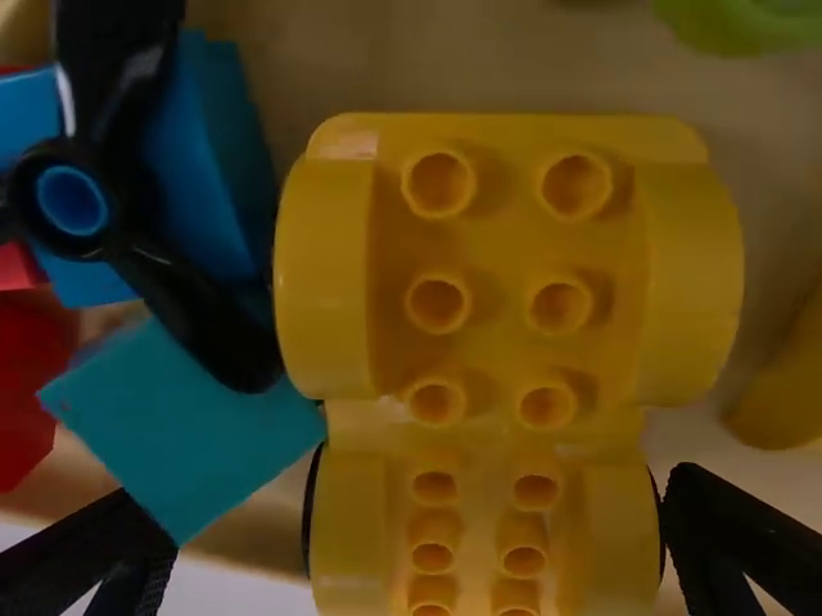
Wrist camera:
nearer to end effector the red block at x=26, y=386 vs the black propeller at x=186, y=309:
the black propeller
wrist-cam end effector alignment to the teal block at x=194, y=430:
3.5 centimeters left, 2.3 centimeters up
TCP lateral offset to the blue block at x=194, y=154:
3.0 centimeters left
